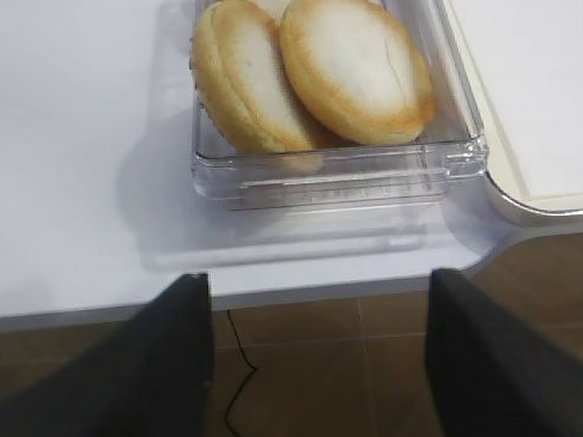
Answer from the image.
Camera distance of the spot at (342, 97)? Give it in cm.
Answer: Maybe 28.3 cm.
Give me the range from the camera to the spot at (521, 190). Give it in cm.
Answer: I'd say 32.6 cm.
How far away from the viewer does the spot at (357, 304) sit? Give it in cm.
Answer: It's roughly 113.4 cm from the lens.
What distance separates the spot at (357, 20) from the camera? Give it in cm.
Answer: Maybe 31.8 cm.
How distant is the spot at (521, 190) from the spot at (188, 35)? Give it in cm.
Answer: Around 24.3 cm.
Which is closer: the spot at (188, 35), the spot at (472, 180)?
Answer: The spot at (472, 180).
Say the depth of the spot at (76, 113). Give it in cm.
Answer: About 36.6 cm.
